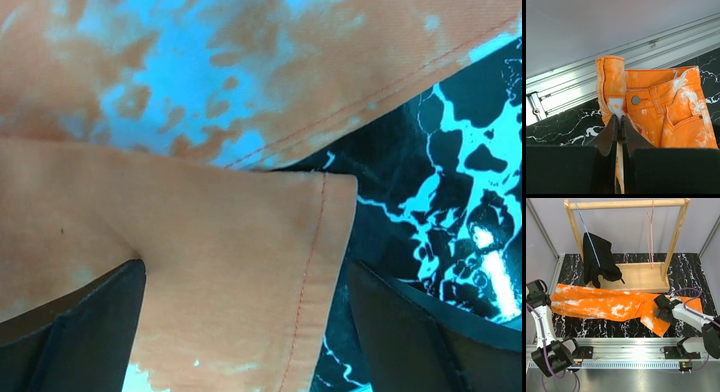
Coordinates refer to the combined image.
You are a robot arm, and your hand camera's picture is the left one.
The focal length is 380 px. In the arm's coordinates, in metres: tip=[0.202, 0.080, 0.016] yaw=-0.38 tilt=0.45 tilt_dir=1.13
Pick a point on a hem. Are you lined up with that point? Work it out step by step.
Hem: at (309, 275)
Where the gripper would land: (244, 260)
Gap right in the image ≈ 0.027 m
Gap up in the image ≈ -0.008 m
Image right, in the arm's axes = (cos(yaw), sin(yaw)) = (cos(-0.38), sin(-0.38)) = (0.929, -0.371)
Image up, in the arm's axes = (-sin(yaw), cos(yaw)) = (0.371, 0.929)
Move = gap right × image right + gap up × image up = 0.027 × (0.929, -0.371) + (-0.008) × (0.371, 0.929) = (0.022, -0.017) m
Goal = tip + move = (0.202, 0.080) + (0.022, -0.017) = (0.224, 0.063) m
Length of the move = √(0.022² + (-0.017)²) = 0.028 m
Lined up (within 0.02 m)? 0.028 ≥ 0.02, so no
